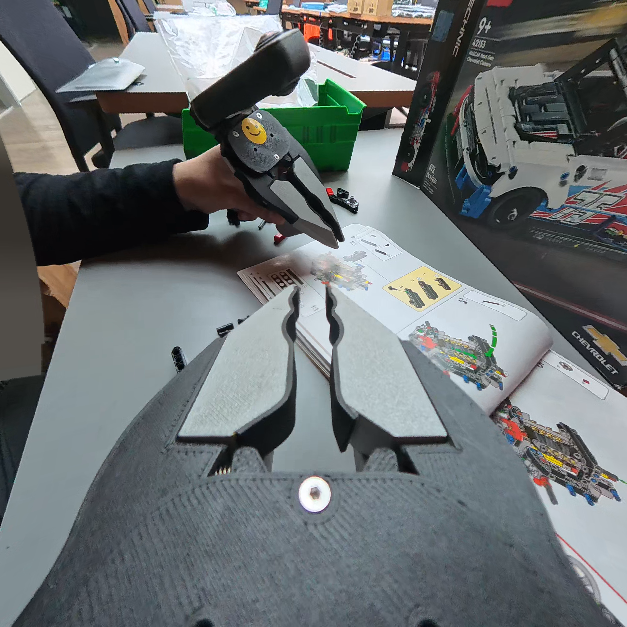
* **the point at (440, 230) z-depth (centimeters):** 38.6
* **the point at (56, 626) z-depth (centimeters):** 3.6
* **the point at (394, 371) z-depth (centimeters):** 8.3
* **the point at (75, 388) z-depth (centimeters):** 21.5
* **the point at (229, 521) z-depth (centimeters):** 4.6
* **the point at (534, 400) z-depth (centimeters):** 21.9
